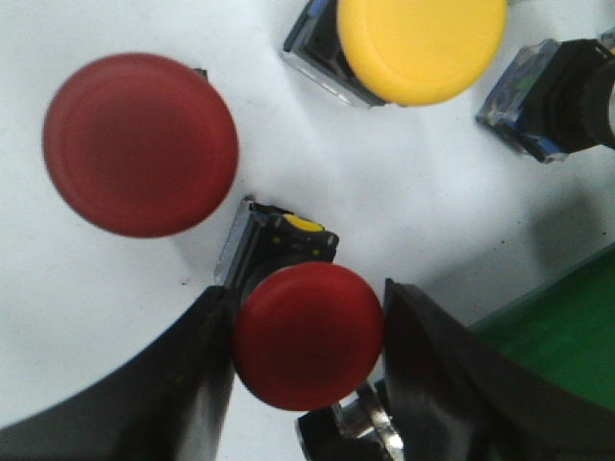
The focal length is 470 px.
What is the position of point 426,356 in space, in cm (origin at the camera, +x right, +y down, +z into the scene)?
(2.3, 2.9, 9.4)

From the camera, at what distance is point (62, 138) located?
9.3 cm

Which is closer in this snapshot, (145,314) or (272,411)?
(145,314)

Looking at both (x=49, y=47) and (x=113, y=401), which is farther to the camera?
(x=49, y=47)

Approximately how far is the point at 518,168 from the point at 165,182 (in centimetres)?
15.7

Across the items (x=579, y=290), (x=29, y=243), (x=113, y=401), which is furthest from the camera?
(x=29, y=243)

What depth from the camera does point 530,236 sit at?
0.209m

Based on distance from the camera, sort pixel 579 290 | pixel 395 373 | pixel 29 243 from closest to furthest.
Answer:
pixel 395 373 < pixel 579 290 < pixel 29 243

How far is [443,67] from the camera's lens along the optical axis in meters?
0.105

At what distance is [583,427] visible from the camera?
62 mm

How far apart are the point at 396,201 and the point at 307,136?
0.150ft

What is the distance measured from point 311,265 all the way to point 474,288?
0.121m

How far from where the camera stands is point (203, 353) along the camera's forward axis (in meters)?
0.088

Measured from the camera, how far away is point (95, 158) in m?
0.095

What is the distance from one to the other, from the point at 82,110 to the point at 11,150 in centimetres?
8.7

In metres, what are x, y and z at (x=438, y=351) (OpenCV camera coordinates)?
(0.024, 0.026, 0.088)

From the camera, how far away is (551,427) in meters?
0.061

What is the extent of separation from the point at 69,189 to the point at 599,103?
0.464 ft

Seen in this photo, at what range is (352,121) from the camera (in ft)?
0.595

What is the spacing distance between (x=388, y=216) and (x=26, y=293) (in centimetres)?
13.9

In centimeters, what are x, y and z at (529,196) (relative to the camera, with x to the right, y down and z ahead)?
(9.5, -0.6, 20.4)

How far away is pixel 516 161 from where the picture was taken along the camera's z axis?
199 mm

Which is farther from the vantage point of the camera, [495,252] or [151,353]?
[495,252]
